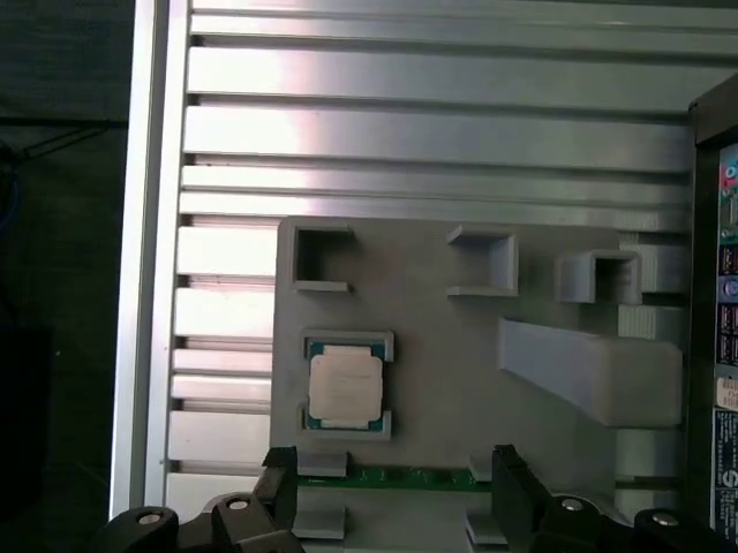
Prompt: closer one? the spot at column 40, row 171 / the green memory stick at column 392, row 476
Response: The green memory stick at column 392, row 476

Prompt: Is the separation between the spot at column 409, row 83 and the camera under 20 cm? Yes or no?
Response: No

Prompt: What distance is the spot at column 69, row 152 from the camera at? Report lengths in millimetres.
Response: 1163 mm

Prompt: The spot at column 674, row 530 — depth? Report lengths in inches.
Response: 3.7 in

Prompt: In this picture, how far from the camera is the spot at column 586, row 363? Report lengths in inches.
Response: 6.3 in

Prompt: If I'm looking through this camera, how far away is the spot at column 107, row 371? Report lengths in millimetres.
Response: 1144 mm

